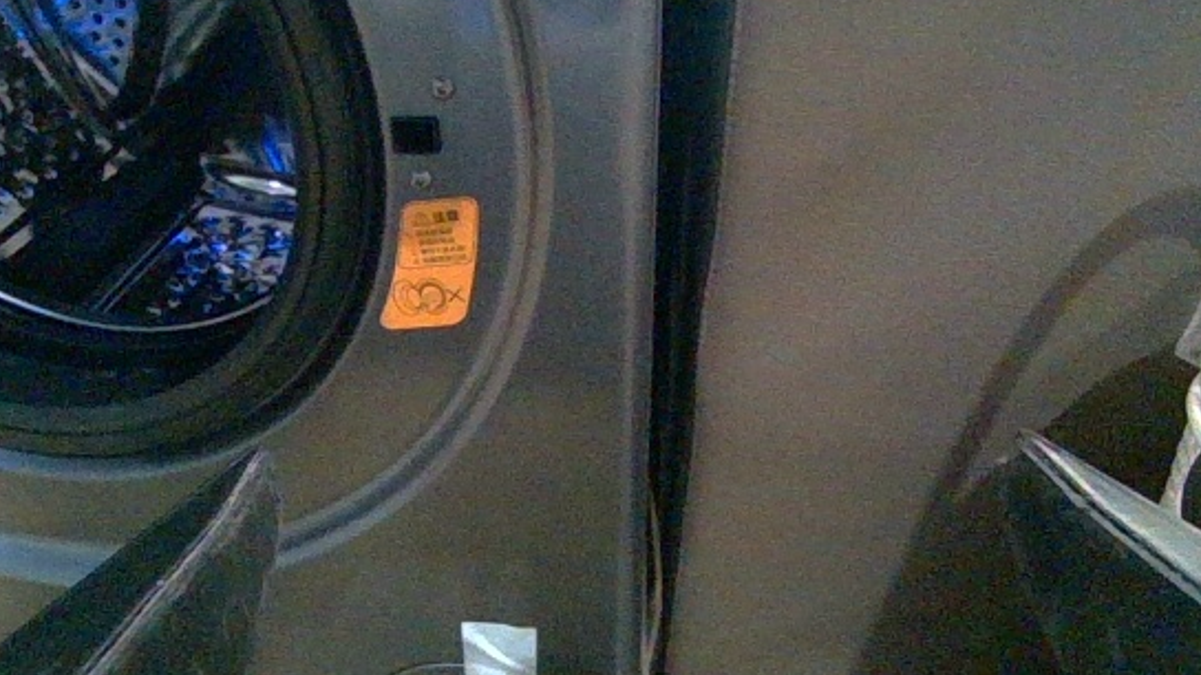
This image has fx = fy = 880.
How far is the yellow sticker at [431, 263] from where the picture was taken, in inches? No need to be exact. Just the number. 14
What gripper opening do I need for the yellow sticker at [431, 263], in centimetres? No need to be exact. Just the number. 3
